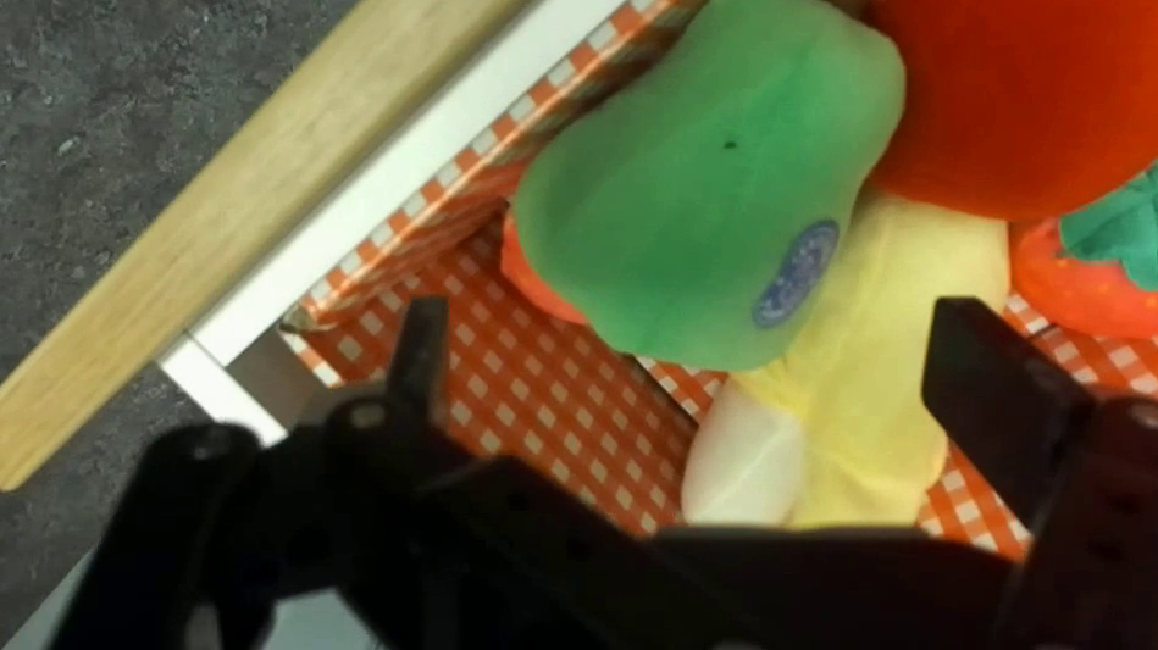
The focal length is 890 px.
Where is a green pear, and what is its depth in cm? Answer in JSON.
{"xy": [704, 175], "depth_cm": 16.6}
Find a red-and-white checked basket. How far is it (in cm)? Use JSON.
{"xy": [563, 393], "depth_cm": 25.9}
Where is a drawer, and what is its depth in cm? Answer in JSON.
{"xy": [343, 101], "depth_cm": 15.4}
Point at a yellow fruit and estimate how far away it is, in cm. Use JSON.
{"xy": [875, 393], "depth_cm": 22.4}
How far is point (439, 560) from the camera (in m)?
0.094
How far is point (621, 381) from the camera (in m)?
0.281
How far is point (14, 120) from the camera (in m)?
1.221
